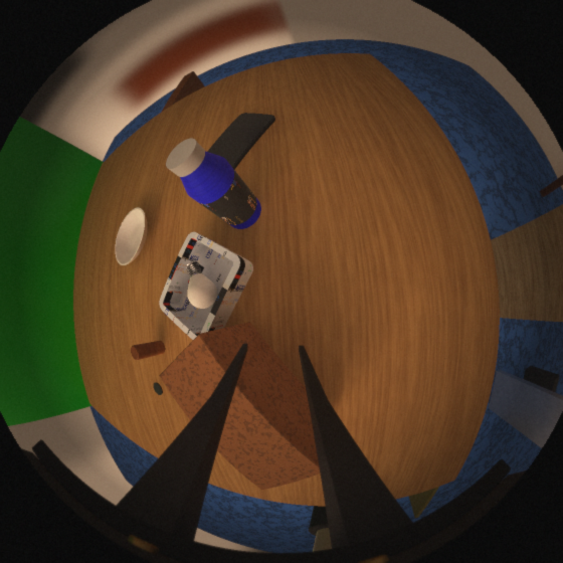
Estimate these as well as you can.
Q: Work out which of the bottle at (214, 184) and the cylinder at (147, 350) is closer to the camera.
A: The bottle, by the look of it.
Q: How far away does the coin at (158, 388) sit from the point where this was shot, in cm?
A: Its depth is about 23.7 centimeters.
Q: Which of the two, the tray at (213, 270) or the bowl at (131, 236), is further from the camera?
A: The bowl.
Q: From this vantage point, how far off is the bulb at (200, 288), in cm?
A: That's 18.9 centimeters.
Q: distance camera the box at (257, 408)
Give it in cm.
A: The depth is 10.7 centimeters.
